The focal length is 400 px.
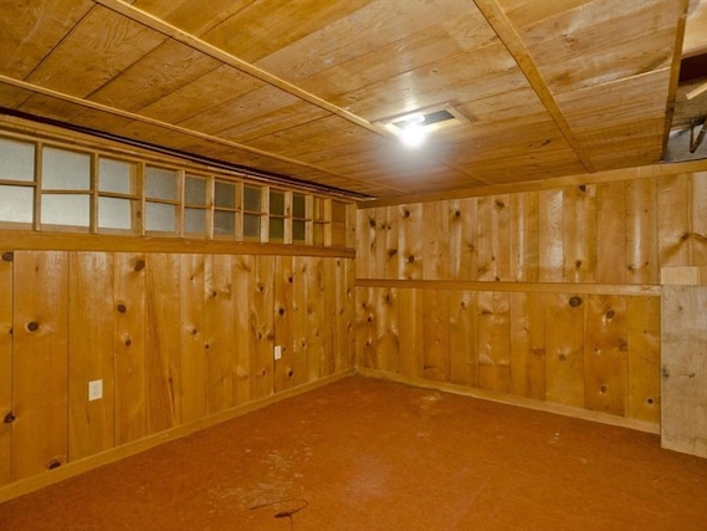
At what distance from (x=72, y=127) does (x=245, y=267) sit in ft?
4.63

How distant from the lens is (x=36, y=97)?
1.77 meters

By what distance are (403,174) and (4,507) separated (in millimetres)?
2993

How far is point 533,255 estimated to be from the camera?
3243 mm

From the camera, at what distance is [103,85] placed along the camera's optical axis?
5.32ft

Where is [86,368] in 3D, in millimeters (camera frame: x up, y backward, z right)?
(-590, -2322, -1524)

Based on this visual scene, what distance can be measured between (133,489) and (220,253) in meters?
1.54

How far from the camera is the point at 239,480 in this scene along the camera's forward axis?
217cm

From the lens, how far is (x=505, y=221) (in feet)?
11.1

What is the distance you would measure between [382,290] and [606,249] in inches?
79.2

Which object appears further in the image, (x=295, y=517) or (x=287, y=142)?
(x=287, y=142)

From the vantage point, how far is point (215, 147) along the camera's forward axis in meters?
2.46

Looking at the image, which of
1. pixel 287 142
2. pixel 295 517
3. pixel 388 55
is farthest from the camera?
pixel 287 142

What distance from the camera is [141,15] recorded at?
1162 mm

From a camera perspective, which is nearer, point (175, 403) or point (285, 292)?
point (175, 403)

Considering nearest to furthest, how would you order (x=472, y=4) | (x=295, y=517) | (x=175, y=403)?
1. (x=472, y=4)
2. (x=295, y=517)
3. (x=175, y=403)

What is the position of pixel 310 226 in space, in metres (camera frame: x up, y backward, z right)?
(0.37, -3.81, -0.41)

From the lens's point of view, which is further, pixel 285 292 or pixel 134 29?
pixel 285 292

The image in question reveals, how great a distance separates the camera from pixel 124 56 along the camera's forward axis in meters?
1.39

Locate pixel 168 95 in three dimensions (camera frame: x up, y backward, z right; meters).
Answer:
(0.71, -1.70, -0.78)

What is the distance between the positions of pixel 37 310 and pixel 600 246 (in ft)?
11.9

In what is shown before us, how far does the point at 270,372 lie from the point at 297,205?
4.94ft

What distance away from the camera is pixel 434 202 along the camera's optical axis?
3770 millimetres
